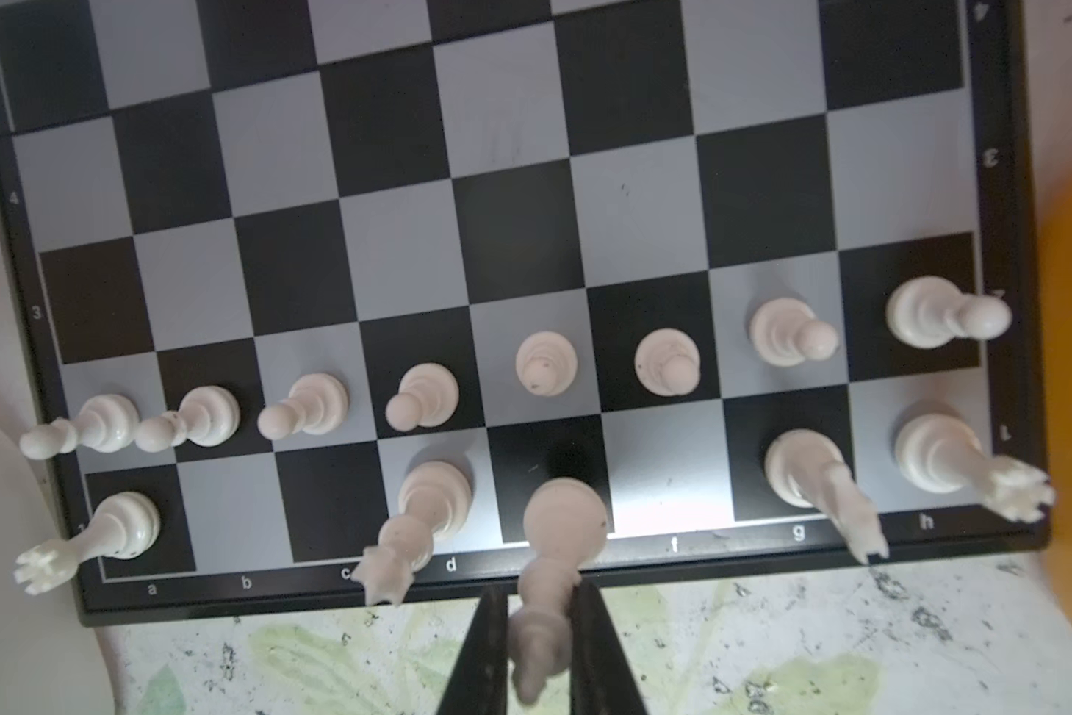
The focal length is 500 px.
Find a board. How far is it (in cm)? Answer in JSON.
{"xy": [519, 138], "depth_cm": 13.0}
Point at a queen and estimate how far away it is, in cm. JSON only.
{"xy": [434, 497], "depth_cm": 12.9}
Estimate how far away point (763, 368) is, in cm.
12.8
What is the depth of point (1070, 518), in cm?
12.1
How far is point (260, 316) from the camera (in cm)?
14.1
